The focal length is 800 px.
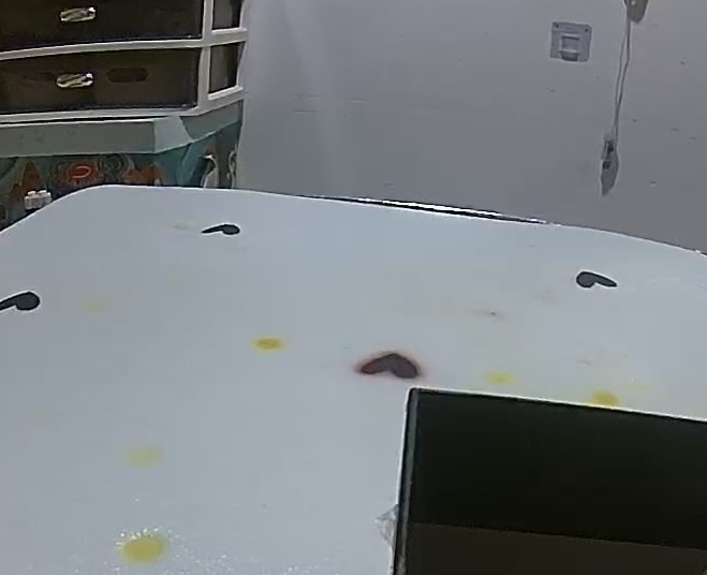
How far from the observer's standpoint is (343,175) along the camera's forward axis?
118.4 centimetres

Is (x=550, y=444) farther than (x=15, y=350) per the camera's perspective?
No

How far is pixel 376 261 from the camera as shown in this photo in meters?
0.488

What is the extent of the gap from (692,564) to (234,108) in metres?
1.023

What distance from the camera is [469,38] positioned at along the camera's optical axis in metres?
1.089

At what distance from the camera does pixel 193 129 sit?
3.287 ft

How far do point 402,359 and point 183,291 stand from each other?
5.35 inches

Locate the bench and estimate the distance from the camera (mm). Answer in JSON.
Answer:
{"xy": [67, 419], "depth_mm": 303}

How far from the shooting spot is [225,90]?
1.080m

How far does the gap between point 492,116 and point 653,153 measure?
23.2cm

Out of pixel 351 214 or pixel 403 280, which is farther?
pixel 351 214

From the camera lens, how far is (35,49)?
96.2 cm

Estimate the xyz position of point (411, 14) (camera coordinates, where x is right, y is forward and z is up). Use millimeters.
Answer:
(76, 1093, 394)

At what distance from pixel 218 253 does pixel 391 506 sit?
0.266 m

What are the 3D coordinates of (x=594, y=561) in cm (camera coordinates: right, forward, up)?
(6.9, 21.1, -7.6)

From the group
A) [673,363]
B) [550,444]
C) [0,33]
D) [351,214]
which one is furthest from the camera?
[0,33]

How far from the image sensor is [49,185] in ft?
3.092

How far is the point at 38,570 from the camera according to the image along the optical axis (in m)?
0.219
